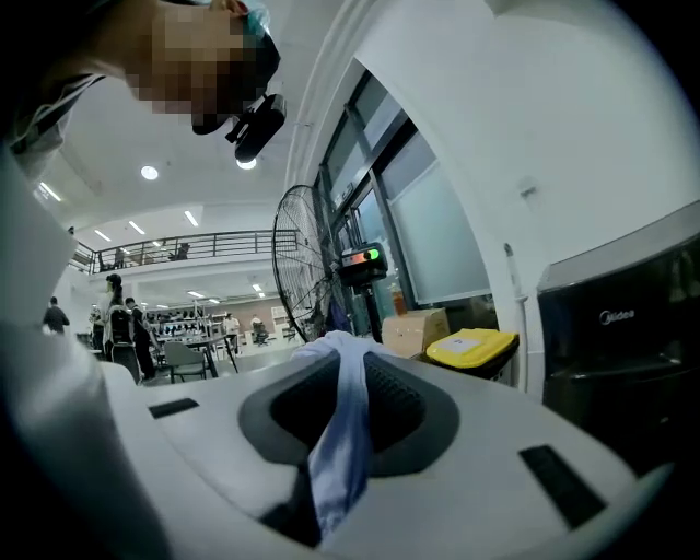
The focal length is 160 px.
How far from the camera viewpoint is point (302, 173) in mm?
4023

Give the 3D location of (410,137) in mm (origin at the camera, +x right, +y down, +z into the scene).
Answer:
(604, -1478, 1435)

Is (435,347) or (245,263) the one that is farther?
(245,263)

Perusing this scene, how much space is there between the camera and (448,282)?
1.355 m

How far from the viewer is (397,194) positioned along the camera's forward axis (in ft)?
5.832

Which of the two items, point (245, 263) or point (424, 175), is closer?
point (424, 175)

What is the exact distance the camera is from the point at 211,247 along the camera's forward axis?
3.782m

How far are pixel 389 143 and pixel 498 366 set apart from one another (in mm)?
2192

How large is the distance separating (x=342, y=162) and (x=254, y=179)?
2.959 meters

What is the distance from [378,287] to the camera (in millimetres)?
2309

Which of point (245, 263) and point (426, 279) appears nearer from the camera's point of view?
point (426, 279)

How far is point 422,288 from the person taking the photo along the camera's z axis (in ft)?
5.357

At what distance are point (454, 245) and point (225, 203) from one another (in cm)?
601.3

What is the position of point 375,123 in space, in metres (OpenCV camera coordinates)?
(0.306, -2.217, 1.916)

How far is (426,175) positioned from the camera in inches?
54.50

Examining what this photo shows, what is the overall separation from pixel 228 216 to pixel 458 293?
5.902m

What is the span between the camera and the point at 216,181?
3421mm
